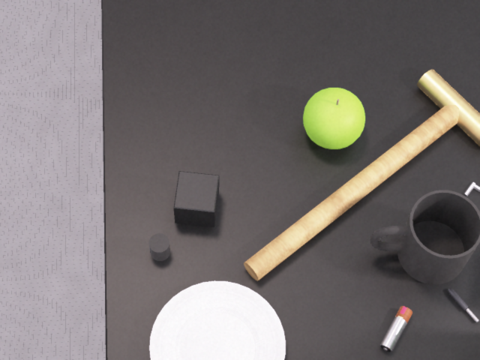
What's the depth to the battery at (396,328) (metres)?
The z-distance from the camera to the battery at (396,328) is 1.082m.
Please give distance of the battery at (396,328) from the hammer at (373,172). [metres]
The actual distance between the battery at (396,328) and the hammer at (373,172) is close to 0.178m.
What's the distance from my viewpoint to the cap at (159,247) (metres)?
The distance between the lens and the cap at (159,247) is 1.102m.
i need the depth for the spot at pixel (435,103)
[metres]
The spot at pixel (435,103) is at a depth of 1.206m.
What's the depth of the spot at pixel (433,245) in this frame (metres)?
The camera sees the spot at pixel (433,245) at a depth of 1.134m.
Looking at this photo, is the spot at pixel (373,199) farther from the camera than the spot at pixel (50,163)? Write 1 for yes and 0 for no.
0
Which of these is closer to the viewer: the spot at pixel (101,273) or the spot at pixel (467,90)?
Comparing the spot at pixel (101,273) and the spot at pixel (467,90), the smaller distance from the camera belongs to the spot at pixel (467,90).
